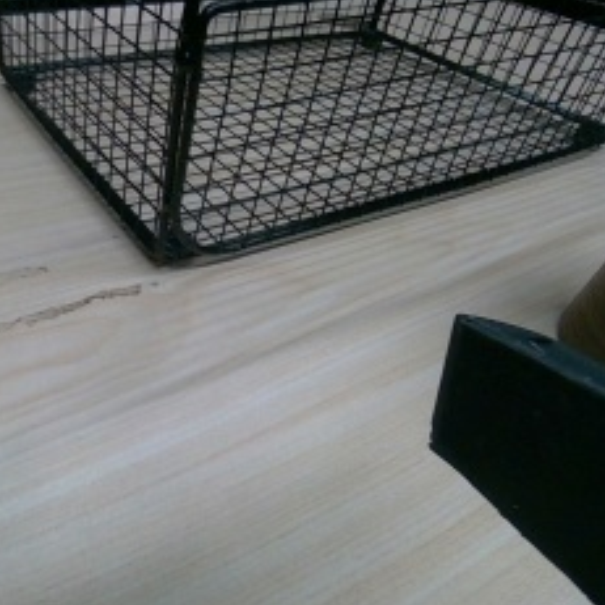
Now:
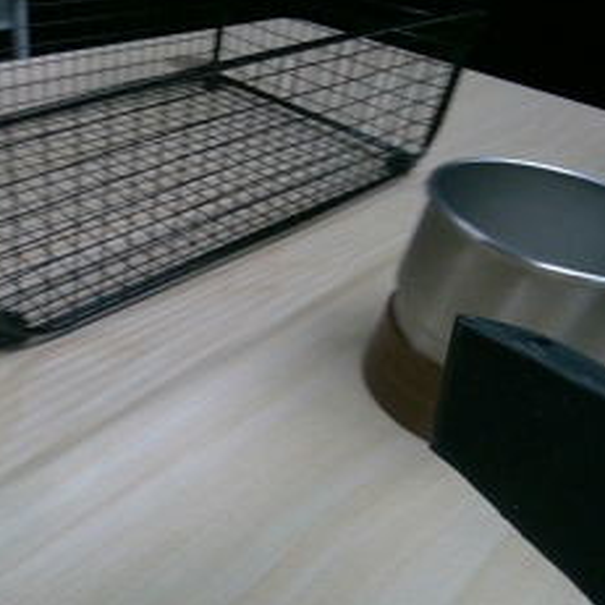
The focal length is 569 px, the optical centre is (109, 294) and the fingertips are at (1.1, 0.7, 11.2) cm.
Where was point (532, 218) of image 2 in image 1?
out of view
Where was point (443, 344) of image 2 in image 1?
out of view
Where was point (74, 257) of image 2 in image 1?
[244, 185]
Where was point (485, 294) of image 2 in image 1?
out of view
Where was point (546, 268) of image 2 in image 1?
out of view
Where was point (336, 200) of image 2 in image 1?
[520, 163]
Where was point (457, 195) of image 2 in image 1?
out of view
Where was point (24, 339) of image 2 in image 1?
[191, 257]
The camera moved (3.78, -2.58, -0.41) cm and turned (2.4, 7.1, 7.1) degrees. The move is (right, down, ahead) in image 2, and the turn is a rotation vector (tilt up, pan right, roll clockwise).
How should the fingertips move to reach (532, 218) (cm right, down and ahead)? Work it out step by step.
Same point in image 1: out of view, so can't triangulate
Depth: about 21.2 cm
Right of the camera: about 16.0 cm
Down from the camera: about -2.9 cm
From the fingertips = (right, down, depth) - fingertips = (16.0, -2.9, 21.2) - (1.1, 0.7, 11.2) = (14.9, -3.6, 10.0) cm
Between the fingers? no
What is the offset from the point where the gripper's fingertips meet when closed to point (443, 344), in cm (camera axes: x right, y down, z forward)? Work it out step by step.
Same point in image 1: out of view, so can't triangulate
Depth: about 18.6 cm
Right of the camera = (x - centre x) * depth / focal length = (443 - 109) * 18.6 / 569 = 10.9 cm
Down from the camera = (y - centre y) * depth / focal length = (344 - 294) * 18.6 / 569 = 1.6 cm
From the fingertips = (right, down, depth) - fingertips = (10.9, 1.6, 18.6) - (1.1, 0.7, 11.2) = (9.8, 0.9, 7.4) cm
Between the fingers? no
